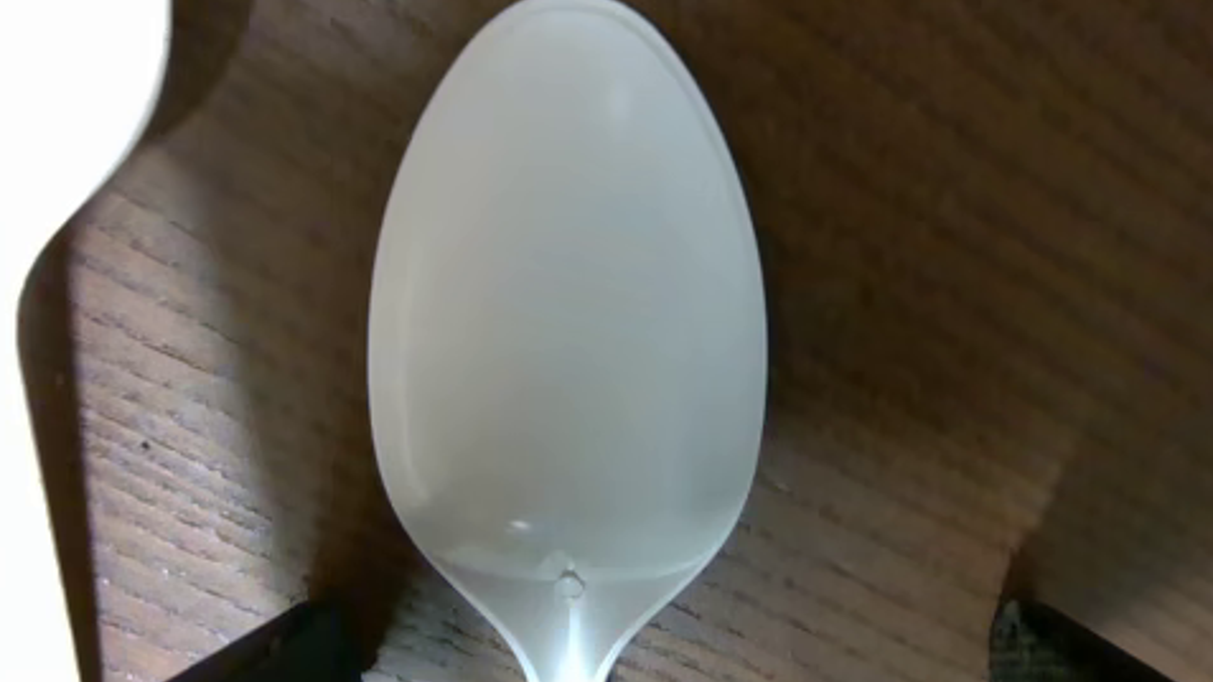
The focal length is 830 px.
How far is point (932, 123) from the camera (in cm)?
7.1
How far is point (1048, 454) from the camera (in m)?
0.09
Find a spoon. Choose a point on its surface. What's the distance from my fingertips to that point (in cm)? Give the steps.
Where the fingertips would meet: at (655, 648), depth ≈ 9.5 cm
Spoon: at (568, 344), depth ≈ 7.5 cm
Ahead = object depth - fingertip depth = 7.5 - 9.5 = -2.0 cm
Right of the fingertips ≈ -0.8 cm
Down from the fingertips ≈ -3.5 cm
Total distance = √(ahead² + right² + down²) = √((-2.0)² + (-0.8)² + (-3.5)²) = 4.1 cm
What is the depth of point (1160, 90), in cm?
7.0
